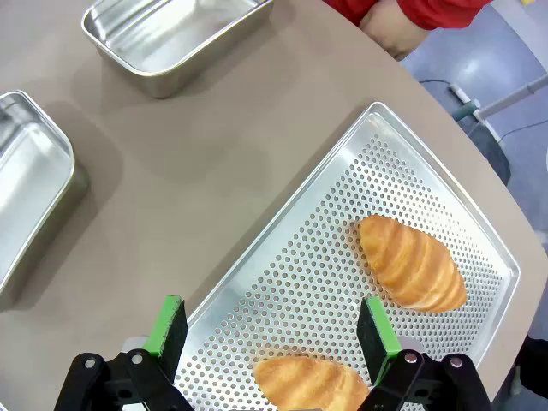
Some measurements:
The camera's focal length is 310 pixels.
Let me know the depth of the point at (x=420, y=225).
I'd estimate 30.3 cm.
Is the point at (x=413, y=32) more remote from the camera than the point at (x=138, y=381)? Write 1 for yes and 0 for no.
1
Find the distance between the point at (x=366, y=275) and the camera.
It's about 28.1 cm away.
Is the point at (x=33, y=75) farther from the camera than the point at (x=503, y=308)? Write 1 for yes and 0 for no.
0
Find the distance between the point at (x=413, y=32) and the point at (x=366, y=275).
Just about 34.4 cm.
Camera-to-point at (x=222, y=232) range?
Roughly 26.0 cm from the viewpoint.
